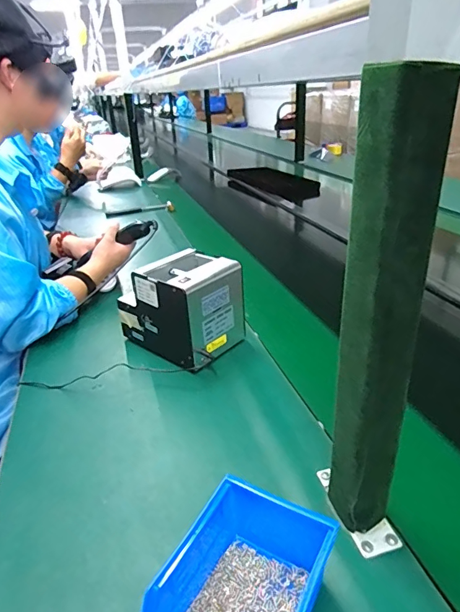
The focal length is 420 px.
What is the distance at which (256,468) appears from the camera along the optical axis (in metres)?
0.494

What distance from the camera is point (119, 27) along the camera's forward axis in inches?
77.22

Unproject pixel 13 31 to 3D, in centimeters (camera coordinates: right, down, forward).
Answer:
(-35.9, -45.6, 68.5)

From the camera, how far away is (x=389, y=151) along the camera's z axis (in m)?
0.258

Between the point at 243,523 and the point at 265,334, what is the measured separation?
132.0 centimetres

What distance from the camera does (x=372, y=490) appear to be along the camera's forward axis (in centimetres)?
39.6

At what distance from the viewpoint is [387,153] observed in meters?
0.260

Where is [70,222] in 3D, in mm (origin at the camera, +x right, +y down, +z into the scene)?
(-555, -292, 1457)

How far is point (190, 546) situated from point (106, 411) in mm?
280

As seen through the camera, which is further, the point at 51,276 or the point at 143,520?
the point at 51,276

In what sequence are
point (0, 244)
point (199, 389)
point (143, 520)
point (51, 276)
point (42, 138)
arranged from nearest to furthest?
point (143, 520) → point (199, 389) → point (0, 244) → point (51, 276) → point (42, 138)

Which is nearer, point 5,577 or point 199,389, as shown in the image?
point 5,577

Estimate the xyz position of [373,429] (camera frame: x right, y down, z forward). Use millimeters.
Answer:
(121, 105, 361)

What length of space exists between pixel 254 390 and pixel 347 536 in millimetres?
234

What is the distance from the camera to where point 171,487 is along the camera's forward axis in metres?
0.472

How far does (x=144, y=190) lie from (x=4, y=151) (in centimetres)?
62.8

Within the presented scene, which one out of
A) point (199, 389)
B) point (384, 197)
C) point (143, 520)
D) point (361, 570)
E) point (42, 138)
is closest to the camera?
point (384, 197)

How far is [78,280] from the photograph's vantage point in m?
0.825

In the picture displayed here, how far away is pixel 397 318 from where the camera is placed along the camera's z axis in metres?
0.312

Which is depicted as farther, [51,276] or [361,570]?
[51,276]

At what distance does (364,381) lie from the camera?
1.105 ft

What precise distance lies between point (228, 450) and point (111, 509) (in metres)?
0.146

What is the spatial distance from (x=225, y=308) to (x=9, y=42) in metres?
0.580
